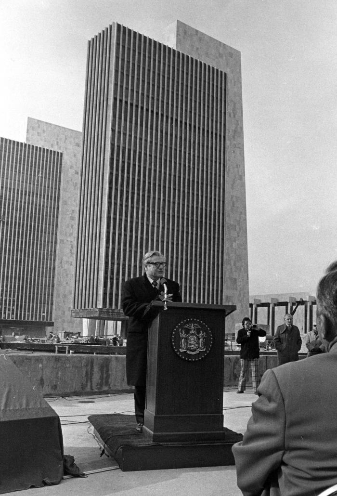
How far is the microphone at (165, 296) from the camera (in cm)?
451.2
